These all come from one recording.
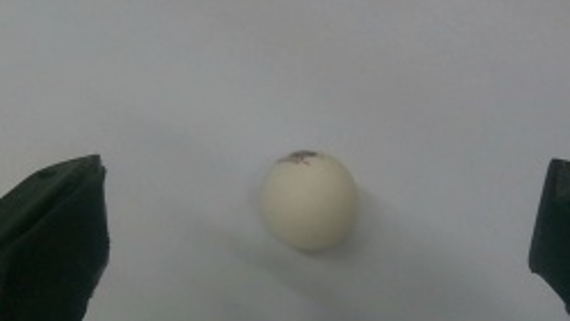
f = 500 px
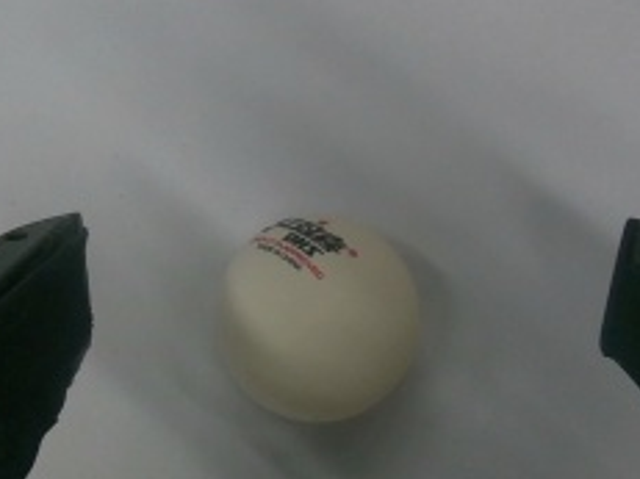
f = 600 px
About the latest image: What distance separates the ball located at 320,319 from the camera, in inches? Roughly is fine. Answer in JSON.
{"estimate_in": 4}
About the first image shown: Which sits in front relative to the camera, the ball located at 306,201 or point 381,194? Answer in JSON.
{"estimate": "ball located at 306,201"}
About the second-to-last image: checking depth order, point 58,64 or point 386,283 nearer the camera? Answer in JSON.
{"estimate": "point 386,283"}
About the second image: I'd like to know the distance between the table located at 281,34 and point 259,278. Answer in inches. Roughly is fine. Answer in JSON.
{"estimate_in": 3}
